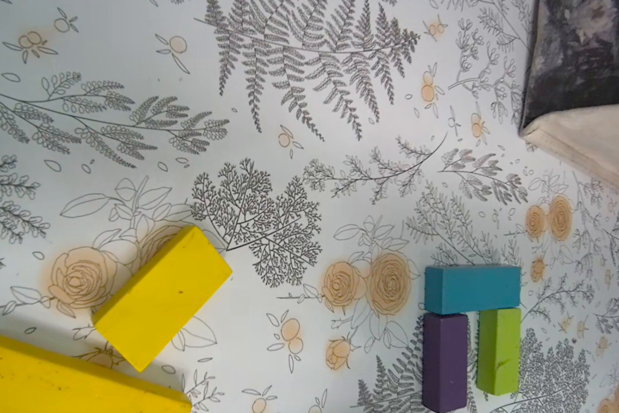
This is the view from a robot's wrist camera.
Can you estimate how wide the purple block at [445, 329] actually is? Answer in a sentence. To grasp the purple block at [445, 329], the gripper must open about 3.1 centimetres.
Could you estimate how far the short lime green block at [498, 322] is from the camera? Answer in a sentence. The z-distance from the camera to the short lime green block at [498, 322] is 28.8 centimetres.
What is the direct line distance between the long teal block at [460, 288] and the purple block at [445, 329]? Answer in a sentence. The straight-line distance between the long teal block at [460, 288] and the purple block at [445, 329] is 2.9 centimetres.
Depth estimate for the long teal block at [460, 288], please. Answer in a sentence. Relative to the camera, the long teal block at [460, 288] sits at a depth of 26.8 centimetres.
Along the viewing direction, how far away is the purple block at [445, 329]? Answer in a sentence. Looking through the camera, the purple block at [445, 329] is about 26.0 centimetres away.
